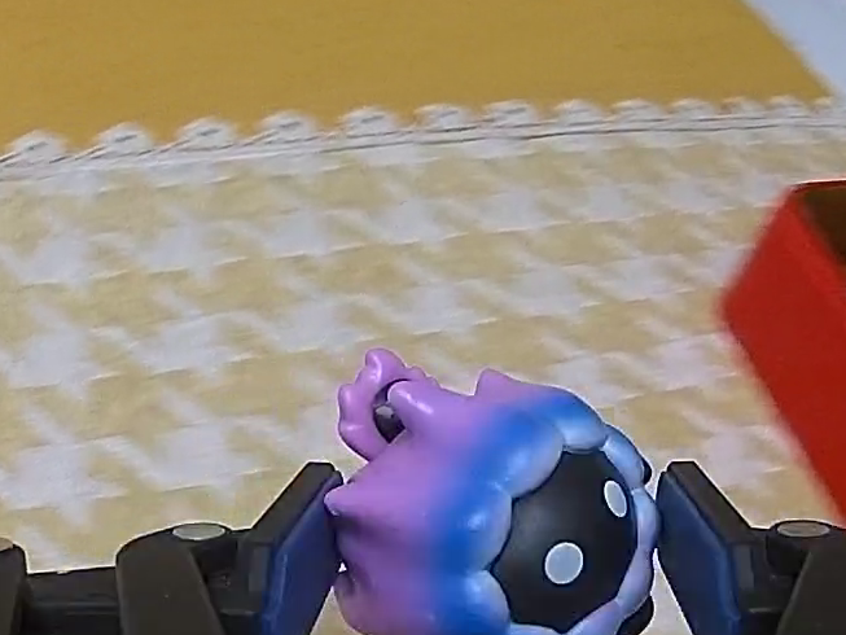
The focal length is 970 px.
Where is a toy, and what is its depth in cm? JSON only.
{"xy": [492, 525], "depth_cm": 12.0}
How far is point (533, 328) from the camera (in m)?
0.350
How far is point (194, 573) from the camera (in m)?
0.093
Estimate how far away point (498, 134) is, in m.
0.424
